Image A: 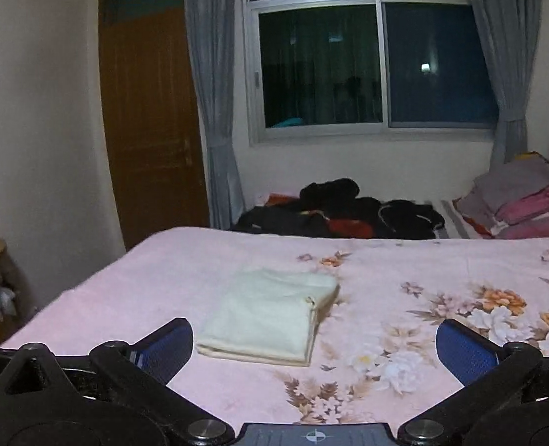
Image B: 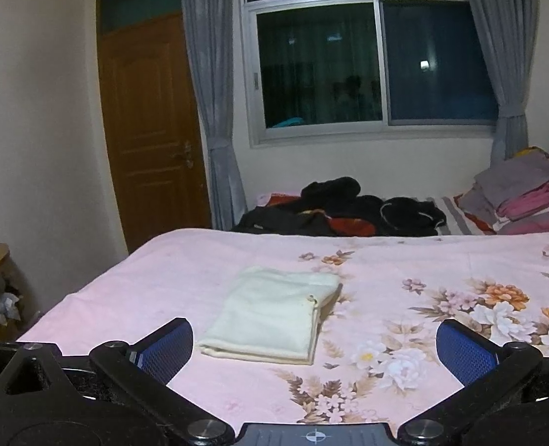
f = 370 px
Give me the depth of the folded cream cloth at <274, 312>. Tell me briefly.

Estimated at 0.61 meters.

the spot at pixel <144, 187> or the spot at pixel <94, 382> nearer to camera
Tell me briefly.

Pretty sure it's the spot at pixel <94, 382>.

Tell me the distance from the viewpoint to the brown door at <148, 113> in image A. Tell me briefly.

That's 2.54 meters.

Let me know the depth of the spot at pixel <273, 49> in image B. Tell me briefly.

I'd say 2.29 meters.

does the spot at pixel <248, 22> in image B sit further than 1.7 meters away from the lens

Yes

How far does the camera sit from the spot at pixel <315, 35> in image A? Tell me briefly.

2.20 meters, roughly.

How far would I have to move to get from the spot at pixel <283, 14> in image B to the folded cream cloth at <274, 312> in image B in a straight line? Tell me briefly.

2.22 meters or so.

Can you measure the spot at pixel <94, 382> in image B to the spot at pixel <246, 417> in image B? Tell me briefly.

Straight line: 0.40 meters.

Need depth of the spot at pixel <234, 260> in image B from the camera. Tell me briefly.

I'd estimate 0.92 meters.

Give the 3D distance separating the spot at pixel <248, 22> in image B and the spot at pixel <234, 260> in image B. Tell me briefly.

It's about 1.96 meters.

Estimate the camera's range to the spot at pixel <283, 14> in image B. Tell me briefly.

Maybe 2.20 meters.

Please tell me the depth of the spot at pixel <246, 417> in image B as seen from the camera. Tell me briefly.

Around 0.43 meters.

